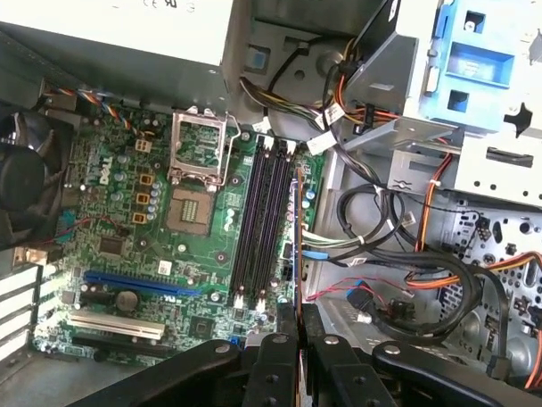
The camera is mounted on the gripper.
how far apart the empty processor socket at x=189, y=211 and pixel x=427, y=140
21.5 cm
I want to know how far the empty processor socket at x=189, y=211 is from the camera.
33.7 cm
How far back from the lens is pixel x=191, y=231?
33.6 cm
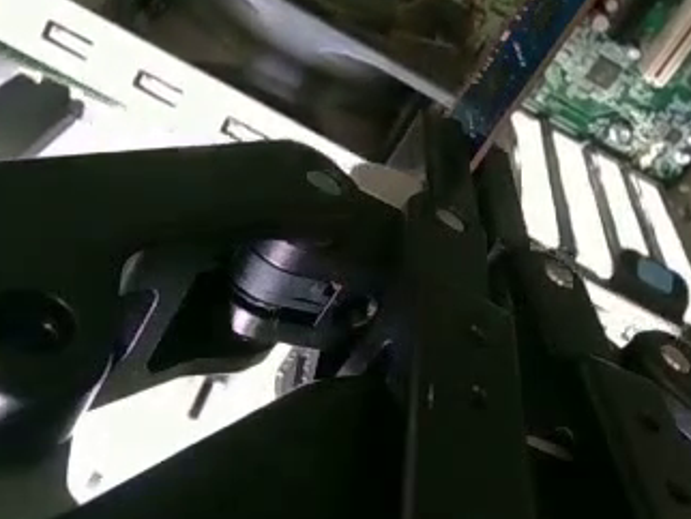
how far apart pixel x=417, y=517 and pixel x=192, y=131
14.8 cm
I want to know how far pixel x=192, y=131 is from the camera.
19.9 cm
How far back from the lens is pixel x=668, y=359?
11.3 cm
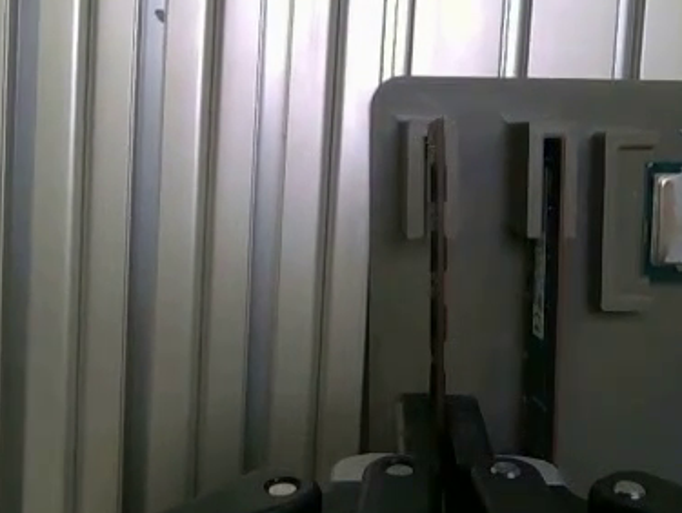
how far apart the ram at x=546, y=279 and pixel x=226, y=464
12.3 cm
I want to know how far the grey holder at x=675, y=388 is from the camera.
24.2 cm
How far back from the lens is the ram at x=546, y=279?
22.1 cm
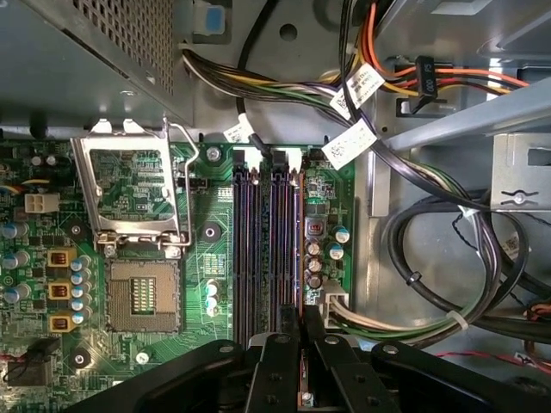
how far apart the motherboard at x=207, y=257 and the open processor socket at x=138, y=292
4.4 cm
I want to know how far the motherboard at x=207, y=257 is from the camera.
19.2 cm
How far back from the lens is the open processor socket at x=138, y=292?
19.1 cm
